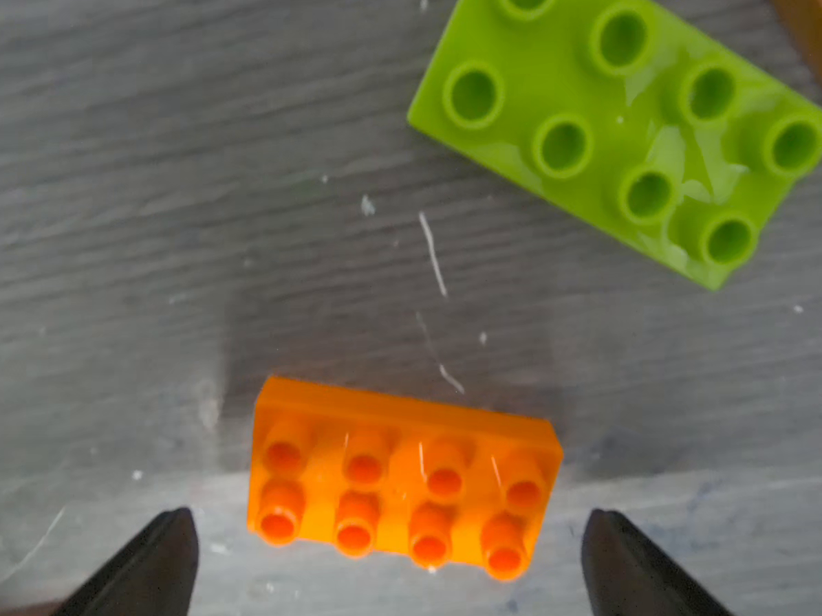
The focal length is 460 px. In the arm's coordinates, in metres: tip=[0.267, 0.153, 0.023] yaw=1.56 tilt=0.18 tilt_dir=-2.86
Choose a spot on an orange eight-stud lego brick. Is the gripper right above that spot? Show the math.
Orange eight-stud lego brick: pixel (388, 474)
Where the gripper would land: (409, 531)
Offset right in the picture ≈ -0.005 m
Offset up in the picture ≈ 0.013 m
Picture right, in the arm's axes = (cos(yaw), sin(yaw)) = (cos(1.56), sin(1.56)) = (0.011, 1.000)
Picture up, in the arm's axes = (-sin(yaw), cos(yaw)) = (-1.000, 0.011)
Move = offset right * picture right + offset up * picture up = -0.005 * (0.011, 1.000) + 0.013 * (-1.000, 0.011) = (-0.013, -0.005) m
Goal = tip + move = (0.267, 0.153) + (-0.013, -0.005) = (0.254, 0.148) m
Distance to move = sqrt((-0.013)^2 + (-0.005)^2) = 0.014 m
Lined up (within 0.02 m)? 0.014 < 0.02, so yes
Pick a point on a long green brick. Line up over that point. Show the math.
Long green brick: pixel (576, 86)
Where the gripper would land: (409, 531)
Offset right in the picture ≈ 0.025 m
Offset up in the picture ≈ 0.081 m
Picture right, in the arm's axes = (cos(yaw), sin(yaw)) = (cos(1.56), sin(1.56)) = (0.011, 1.000)
Picture up, in the arm's axes = (-sin(yaw), cos(yaw)) = (-1.000, 0.011)
Move = offset right * picture right + offset up * picture up = 0.025 * (0.011, 1.000) + 0.081 * (-1.000, 0.011) = (-0.081, 0.026) m
Goal = tip + move = (0.267, 0.153) + (-0.081, 0.026) = (0.186, 0.179) m
Distance to move = sqrt((-0.081)^2 + 0.026^2) = 0.085 m
Lined up before the move (within 0.02 m)? 0.085 >= 0.02, so no
